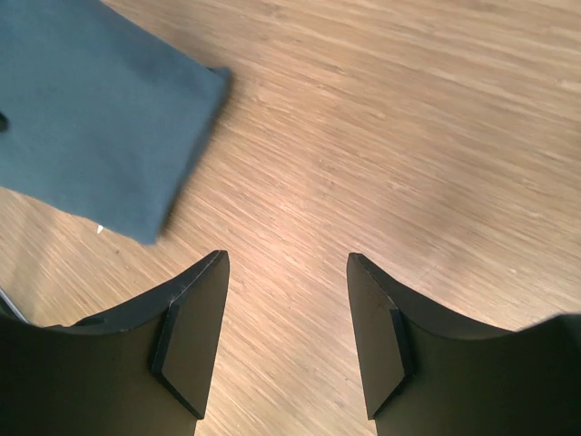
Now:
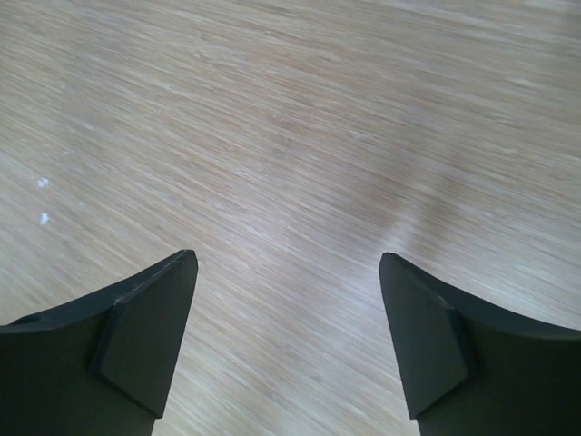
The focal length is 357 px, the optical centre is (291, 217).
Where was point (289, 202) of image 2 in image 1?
[327, 238]
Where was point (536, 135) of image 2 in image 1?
[562, 204]
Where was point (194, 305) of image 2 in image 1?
[230, 322]
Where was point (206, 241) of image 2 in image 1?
[248, 265]
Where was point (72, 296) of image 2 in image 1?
[117, 301]
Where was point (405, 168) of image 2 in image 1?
[437, 220]
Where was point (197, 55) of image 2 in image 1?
[254, 99]
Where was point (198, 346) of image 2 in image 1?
[231, 361]
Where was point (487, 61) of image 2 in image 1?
[520, 132]
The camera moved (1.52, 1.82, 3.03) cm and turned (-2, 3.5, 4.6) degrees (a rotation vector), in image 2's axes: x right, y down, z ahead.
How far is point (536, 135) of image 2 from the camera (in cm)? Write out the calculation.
Match in image 1: (562, 204)
Lens distortion: small
With the camera's turn undone = (562, 204) rotated by (2, -3.5, -4.6) degrees = (528, 172)
Parallax in y = 172 - 135 = 37 px
Pixels from centre = 172 - 217 = -45 px
Depth = (focal length * move down - pixels from centre * move ahead) / parallax = (357 * 1.82 - (-45) * 3.03) / 37 = (649.74 - (-136.35)) / 37 = 786.09 / 37 = 21.2 cm
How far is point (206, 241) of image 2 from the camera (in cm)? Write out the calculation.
Match in image 1: (248, 265)
Lens distortion: small
With the camera's turn undone = (248, 265) rotated by (2, -3.5, -4.6) degrees = (229, 257)
Parallax in x = 229 - 206 = 23 px
Pixels from centre = 229 - 291 = -62 px
Depth = (focal length * move right - pixels from centre * move ahead) / parallax = (357 * 1.52 - (-62) * 3.03) / 23 = (542.64 - (-187.86)) / 23 = 730.5 / 23 = 31.8 cm
